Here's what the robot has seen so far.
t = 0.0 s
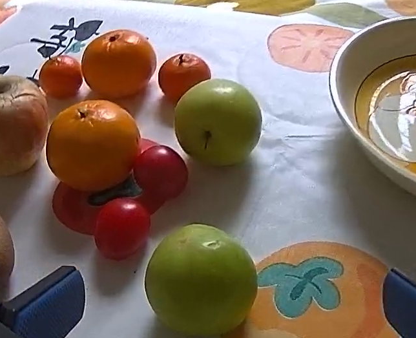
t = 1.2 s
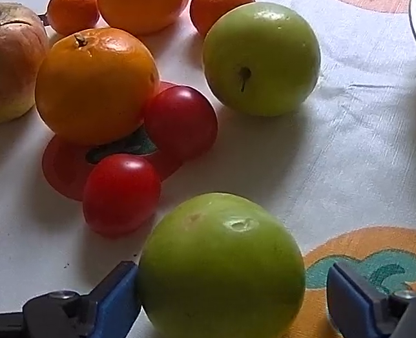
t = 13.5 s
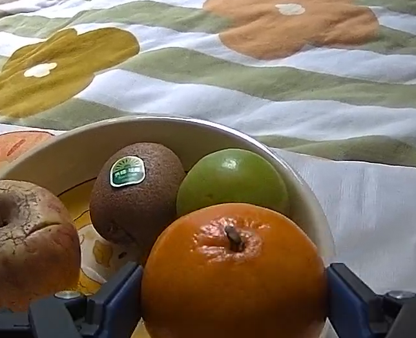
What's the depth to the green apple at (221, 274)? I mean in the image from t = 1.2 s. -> 4.7 inches
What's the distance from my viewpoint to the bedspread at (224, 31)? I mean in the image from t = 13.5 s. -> 28.6 inches
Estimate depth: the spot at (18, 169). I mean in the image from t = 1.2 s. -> 9.3 inches
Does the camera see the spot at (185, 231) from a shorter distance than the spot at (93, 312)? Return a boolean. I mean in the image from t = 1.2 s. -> False
